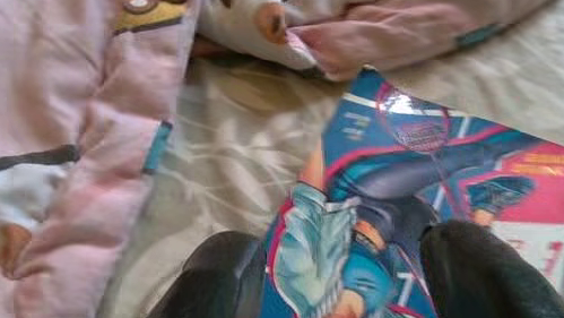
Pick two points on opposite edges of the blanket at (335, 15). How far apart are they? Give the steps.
Real span ≈ 20.0 cm
Opposite edges: (201, 15), (525, 15)
Span in pixels = 525 − 201 = 324 px
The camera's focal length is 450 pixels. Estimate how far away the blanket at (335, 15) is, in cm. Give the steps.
Depth = focal length × real span / span in pixels = 450 × 20.0 / 324 = 27.8 cm
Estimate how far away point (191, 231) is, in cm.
21.5
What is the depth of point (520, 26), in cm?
28.9
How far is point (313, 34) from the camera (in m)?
0.248
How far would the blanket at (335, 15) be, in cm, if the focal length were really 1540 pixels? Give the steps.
Depth = focal length × real span / span in pixels = 1540 × 20.0 / 324 = 95.1 cm
